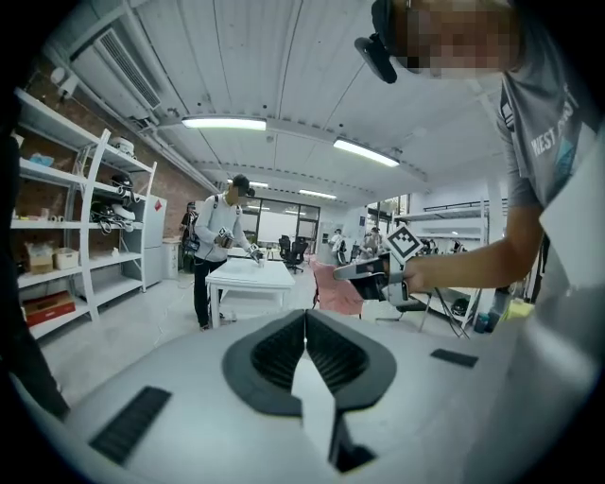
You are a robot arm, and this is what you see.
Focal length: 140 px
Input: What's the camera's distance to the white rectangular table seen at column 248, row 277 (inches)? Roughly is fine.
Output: 37 in
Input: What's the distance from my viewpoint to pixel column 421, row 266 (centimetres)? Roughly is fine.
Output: 23 cm
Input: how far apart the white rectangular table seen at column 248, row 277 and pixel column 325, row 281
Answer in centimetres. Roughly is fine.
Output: 83 cm
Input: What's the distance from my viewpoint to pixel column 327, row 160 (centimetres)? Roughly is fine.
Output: 286 cm
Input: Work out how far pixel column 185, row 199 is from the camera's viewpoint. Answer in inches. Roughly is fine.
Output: 128 in
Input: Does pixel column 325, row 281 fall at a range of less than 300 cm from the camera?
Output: Yep
